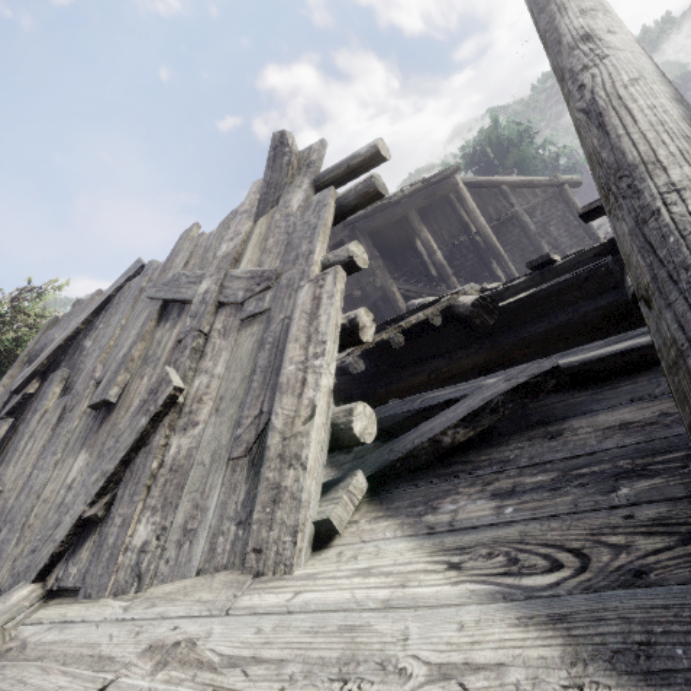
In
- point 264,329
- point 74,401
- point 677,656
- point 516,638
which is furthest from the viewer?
point 74,401

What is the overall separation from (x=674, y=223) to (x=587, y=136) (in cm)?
98

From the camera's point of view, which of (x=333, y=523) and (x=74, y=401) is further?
(x=74, y=401)

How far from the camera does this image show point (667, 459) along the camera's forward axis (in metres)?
1.68

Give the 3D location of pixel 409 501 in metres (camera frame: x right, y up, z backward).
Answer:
(0.32, -0.77, -2.35)

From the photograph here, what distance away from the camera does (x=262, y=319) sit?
12.4ft

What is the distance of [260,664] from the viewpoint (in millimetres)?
1714

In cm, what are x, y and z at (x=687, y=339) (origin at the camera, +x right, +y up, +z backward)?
(92, 2, -120)

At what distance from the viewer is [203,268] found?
5252 mm

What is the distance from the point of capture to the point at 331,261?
368 cm

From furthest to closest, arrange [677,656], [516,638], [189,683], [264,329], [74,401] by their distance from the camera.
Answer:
[74,401] > [264,329] > [189,683] > [516,638] > [677,656]

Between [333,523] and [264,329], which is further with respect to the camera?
[264,329]

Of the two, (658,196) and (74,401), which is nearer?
(658,196)

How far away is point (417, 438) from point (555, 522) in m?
1.11

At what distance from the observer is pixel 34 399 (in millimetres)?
6657

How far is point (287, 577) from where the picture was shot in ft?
7.27

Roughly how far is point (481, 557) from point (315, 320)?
1805 mm

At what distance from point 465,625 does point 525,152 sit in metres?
40.8

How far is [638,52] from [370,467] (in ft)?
8.76

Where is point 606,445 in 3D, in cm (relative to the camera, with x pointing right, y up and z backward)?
(113, -42, -197)

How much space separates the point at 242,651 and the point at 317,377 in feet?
4.49

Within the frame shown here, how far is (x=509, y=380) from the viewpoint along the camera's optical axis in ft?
8.32

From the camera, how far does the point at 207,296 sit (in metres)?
4.49
